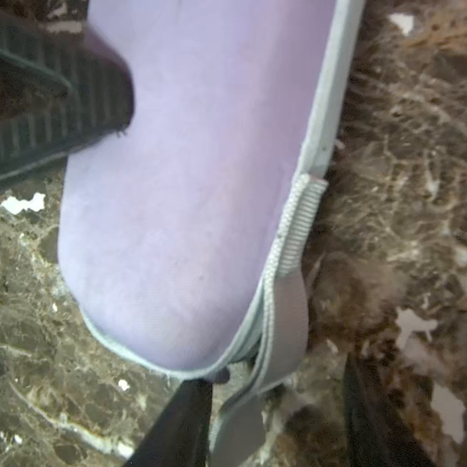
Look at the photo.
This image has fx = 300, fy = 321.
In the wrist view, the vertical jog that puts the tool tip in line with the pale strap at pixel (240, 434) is 1.2 cm down.
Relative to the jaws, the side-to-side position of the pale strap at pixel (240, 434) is 1.1 cm left.
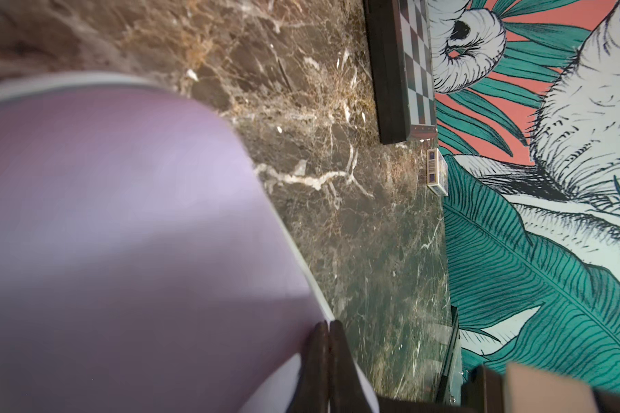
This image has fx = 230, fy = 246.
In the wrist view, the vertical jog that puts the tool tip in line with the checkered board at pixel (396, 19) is 13.2 cm up.
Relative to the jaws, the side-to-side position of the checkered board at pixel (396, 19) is 6.9 cm right.
